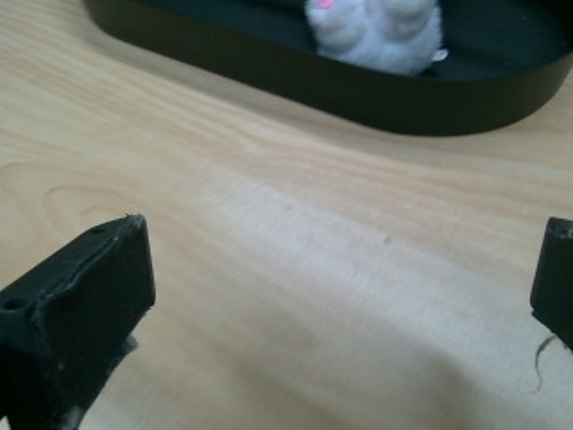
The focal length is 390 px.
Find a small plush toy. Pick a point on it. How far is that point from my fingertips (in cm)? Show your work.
Where the fingertips would meet: pixel (338, 237), depth ~ 11.2 cm
Small plush toy: pixel (380, 34), depth ~ 16.6 cm
Ahead = object depth - fingertip depth = 16.6 - 11.2 = 5.4 cm
Right of the fingertips ~ 2.2 cm
Down from the fingertips ~ -8.3 cm
Straight-line distance = sqrt(ahead**2 + right**2 + down**2) = sqrt(5.4**2 + 2.2**2 + (-8.3)**2) = 10.1 cm
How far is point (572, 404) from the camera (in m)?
0.11
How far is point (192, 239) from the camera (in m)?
0.14
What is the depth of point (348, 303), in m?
0.13
